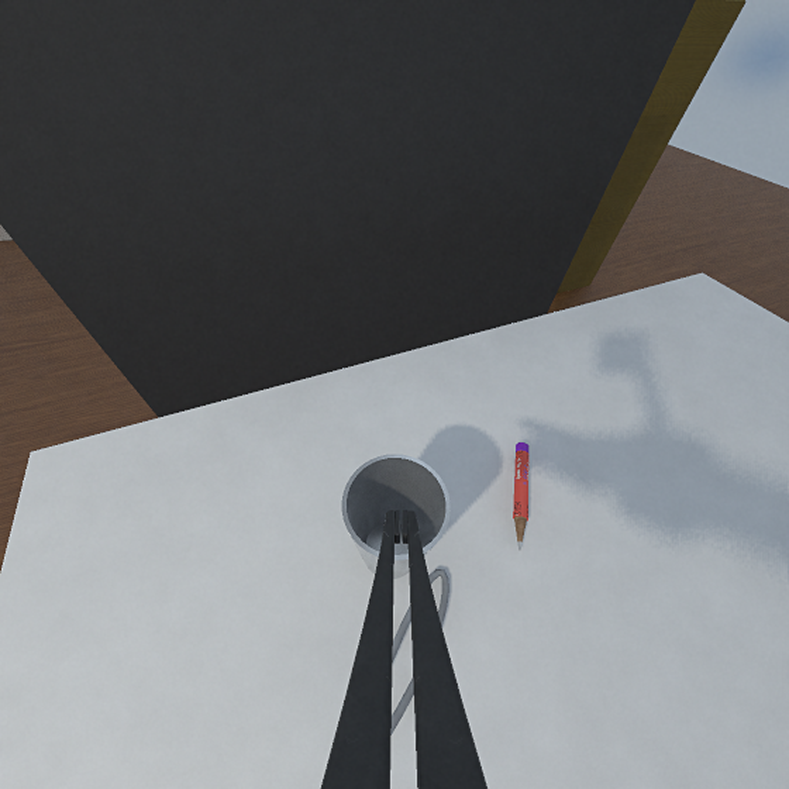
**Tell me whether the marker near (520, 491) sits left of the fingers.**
no

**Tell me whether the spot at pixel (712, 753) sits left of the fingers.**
no

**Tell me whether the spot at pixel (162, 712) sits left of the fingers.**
yes

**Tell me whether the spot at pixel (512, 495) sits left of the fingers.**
no

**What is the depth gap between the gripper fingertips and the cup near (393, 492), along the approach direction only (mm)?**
133 millimetres

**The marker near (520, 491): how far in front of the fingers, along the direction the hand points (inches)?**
7.2 inches

